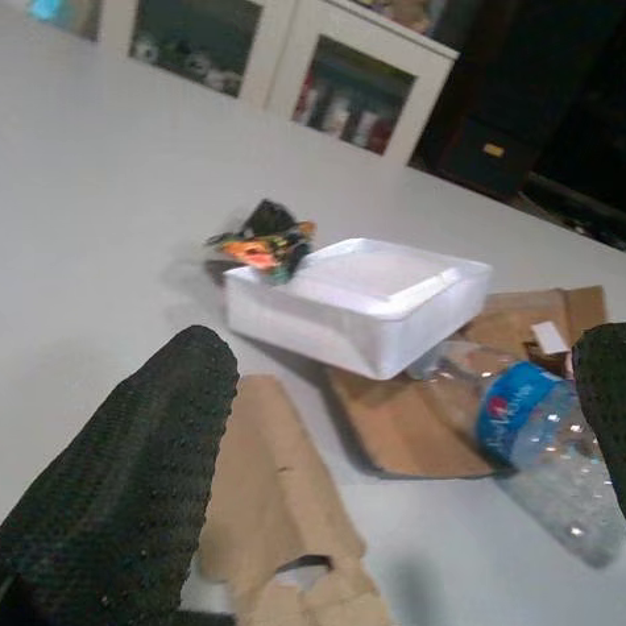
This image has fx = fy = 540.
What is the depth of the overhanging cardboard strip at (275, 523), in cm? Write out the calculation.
True size ≈ 5.7 cm
Edges: (200, 561), (337, 494)
Size in the image = √((337 - 200)² + (561 - 494)²) = 153 px
Distance from the camera = focal length × true size / size in the image = 540 × 5.7 / 153 = 20.1 cm
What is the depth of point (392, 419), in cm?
26.6
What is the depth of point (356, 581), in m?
0.186
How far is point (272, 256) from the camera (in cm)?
29.7
